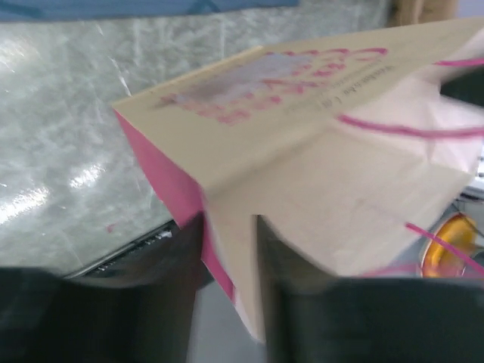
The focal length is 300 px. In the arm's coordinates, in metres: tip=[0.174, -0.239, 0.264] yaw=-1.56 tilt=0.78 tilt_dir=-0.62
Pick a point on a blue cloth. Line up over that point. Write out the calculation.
Blue cloth: at (66, 13)
Going straight down, the gripper lands at: (132, 147)
Error right in the picture ≈ -0.054 m
Error up in the picture ≈ 0.139 m
Picture right, in the arm's axes = (cos(yaw), sin(yaw)) = (cos(-1.56), sin(-1.56)) = (0.011, -1.000)
Picture up, in the arm's axes = (-sin(yaw), cos(yaw)) = (1.000, 0.011)
Move = error right × picture right + error up × picture up = -0.054 × (0.011, -1.000) + 0.139 × (1.000, 0.011) = (0.138, 0.056) m
New position = tip + move = (0.174, -0.239) + (0.138, 0.056) = (0.312, -0.183) m
Length of the move = √(0.138² + 0.056²) = 0.149 m
Lined up before moving (within 0.02 m)? 0.149 ≥ 0.02, so no
